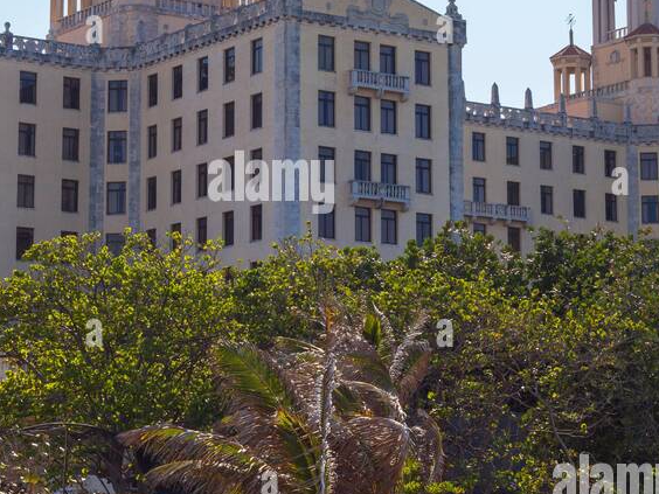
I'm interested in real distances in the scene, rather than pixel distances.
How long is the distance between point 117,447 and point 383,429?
63.7 feet

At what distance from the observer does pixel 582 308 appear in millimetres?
44380

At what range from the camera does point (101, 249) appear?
4921cm

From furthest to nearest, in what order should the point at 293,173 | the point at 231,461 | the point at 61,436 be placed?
1. the point at 293,173
2. the point at 61,436
3. the point at 231,461

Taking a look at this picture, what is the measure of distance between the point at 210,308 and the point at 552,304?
8388 millimetres

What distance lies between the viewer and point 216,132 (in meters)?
78.1

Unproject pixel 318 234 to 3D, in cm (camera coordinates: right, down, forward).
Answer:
(-45, -52, 7415)

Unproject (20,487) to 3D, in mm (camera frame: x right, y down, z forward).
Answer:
(-4741, 3694, 28103)

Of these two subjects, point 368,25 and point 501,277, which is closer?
point 501,277

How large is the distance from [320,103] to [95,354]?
112 feet

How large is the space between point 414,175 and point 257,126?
714cm

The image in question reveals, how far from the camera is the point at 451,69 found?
79730 mm

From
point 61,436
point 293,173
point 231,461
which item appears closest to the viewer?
point 231,461

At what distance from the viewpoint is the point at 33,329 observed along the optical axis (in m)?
45.7

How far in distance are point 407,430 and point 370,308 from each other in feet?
17.1

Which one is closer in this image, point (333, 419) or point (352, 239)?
point (333, 419)

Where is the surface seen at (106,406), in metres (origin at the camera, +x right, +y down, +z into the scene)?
(-4.97, 3.57, 40.95)

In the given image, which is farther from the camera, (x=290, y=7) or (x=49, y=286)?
(x=290, y=7)

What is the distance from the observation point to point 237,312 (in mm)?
47427

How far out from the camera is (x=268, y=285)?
162 feet

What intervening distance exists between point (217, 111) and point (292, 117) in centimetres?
526

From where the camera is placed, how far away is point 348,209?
75.1 m

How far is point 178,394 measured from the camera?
41.4m
